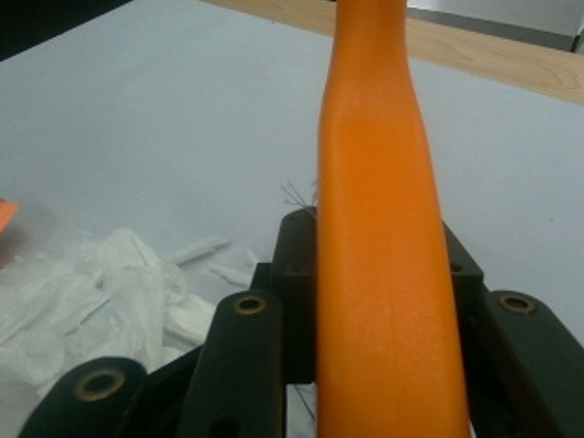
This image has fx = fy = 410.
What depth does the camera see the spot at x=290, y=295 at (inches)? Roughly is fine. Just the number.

3

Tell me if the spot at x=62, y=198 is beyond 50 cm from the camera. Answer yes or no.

no

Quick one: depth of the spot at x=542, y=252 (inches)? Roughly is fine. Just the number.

7

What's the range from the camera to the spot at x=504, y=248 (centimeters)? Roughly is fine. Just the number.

18

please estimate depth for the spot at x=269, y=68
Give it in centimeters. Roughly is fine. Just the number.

32

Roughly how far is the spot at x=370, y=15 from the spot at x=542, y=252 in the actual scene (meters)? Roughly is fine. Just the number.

0.14

